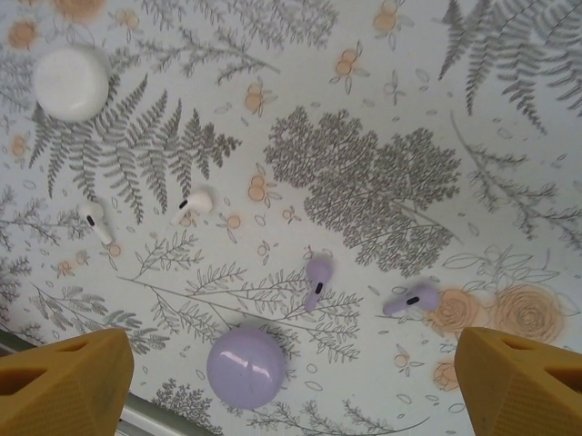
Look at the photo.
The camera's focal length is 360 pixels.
Compute the depth of the round purple charging case at (246,368) in camera coordinates. Measure in cm. Just the number.
Answer: 21.5
Compute the depth of the white case at (72,84) in camera coordinates. Measure in cm. Just the number.
Answer: 23.6
Compute the depth of the spot at (215,252) in camera coordinates. Measure in cm. Just the number.
Answer: 23.9
Compute the depth of the spot at (458,275) in camera coordinates. Measure in cm. Just the number.
Answer: 21.5
Compute the depth of the spot at (149,176) in camera coordinates. Measure in cm. Just the number.
Answer: 24.6
Compute the depth of the spot at (225,290) in camera coordinates. Measure in cm. Just the number.
Answer: 23.8
Compute the depth of the spot at (159,341) in camera coordinates. Measure in cm. Just the number.
Answer: 24.5
Give me the range from the camera to the spot at (395,318). Measure in cm. Just the number.
Answer: 22.1
